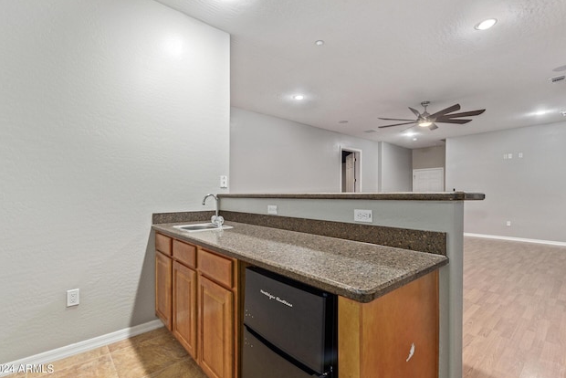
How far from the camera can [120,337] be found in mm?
2089

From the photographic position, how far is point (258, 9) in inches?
93.5

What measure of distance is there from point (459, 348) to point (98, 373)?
210cm

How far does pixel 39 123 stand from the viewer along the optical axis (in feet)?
5.85

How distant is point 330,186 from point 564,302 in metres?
4.59

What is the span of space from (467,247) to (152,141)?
6.13 meters

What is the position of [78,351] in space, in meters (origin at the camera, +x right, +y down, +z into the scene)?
(-1.46, 1.16, 1.91)

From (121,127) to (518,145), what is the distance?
8.18 meters

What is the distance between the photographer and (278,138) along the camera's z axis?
5.71 m

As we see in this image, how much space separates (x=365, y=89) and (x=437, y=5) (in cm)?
189

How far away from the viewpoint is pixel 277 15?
96.7 inches

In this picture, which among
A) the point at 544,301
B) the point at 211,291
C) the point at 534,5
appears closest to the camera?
the point at 211,291

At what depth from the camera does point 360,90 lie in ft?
14.0

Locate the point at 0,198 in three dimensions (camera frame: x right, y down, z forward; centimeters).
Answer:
(-175, 6, 167)

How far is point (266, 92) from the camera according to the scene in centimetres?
429

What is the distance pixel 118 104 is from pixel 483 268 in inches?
200

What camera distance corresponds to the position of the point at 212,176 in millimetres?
2620

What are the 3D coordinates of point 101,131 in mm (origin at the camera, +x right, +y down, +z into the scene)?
(-1355, -433, 2014)

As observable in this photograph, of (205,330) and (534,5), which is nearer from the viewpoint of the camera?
(205,330)

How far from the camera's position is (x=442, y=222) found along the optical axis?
4.02 feet

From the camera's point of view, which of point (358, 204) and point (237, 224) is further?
point (237, 224)

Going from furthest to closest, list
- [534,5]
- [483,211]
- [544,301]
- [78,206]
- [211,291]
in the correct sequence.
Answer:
1. [483,211]
2. [544,301]
3. [534,5]
4. [78,206]
5. [211,291]
